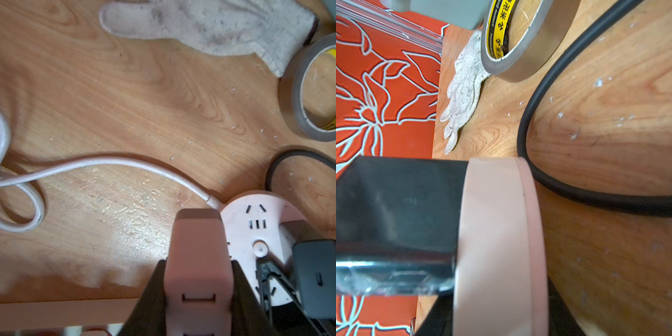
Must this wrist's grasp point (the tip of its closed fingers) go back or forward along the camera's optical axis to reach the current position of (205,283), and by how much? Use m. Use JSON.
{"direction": "back", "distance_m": 0.030}

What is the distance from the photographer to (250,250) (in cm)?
17.8

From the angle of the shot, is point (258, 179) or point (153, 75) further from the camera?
point (258, 179)

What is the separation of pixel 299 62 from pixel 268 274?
192mm

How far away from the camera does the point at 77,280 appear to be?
227 millimetres

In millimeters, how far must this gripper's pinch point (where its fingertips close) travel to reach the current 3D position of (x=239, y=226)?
107

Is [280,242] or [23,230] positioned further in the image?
[23,230]

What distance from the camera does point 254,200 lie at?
0.183 m

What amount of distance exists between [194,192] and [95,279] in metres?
0.142

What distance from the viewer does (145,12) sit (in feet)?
0.551

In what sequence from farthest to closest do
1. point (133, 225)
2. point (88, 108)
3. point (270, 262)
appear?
point (133, 225) → point (88, 108) → point (270, 262)

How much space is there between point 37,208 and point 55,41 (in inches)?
5.76

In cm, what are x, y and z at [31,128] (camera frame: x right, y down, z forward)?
(-12.4, -3.5, 19.5)

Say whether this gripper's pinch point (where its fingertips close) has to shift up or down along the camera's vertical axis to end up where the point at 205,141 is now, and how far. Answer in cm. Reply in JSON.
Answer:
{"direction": "up", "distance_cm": 7.5}

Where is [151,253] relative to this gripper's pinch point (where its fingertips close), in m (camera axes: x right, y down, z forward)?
(-0.032, 0.043, 0.127)

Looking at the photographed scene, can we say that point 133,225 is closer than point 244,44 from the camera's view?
No

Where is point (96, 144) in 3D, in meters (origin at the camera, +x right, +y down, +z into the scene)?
(-0.068, -0.022, 0.198)

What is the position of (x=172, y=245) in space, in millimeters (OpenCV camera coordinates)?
(3, 31, 82)

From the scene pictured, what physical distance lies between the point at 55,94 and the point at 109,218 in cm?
12.3

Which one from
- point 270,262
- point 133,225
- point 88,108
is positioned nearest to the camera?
point 270,262

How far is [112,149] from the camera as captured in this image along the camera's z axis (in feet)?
0.654

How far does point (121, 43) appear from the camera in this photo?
0.589 feet

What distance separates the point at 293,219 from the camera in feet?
0.558

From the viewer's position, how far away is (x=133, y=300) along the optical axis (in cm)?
23.0

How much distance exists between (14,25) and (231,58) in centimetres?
19.3

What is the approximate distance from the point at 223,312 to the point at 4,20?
9.94 inches

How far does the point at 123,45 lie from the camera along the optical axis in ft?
0.590
